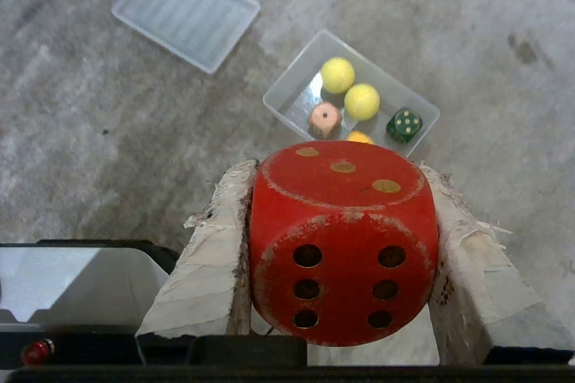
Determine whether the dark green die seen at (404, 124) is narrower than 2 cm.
No.
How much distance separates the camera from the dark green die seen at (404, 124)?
60.9 cm.
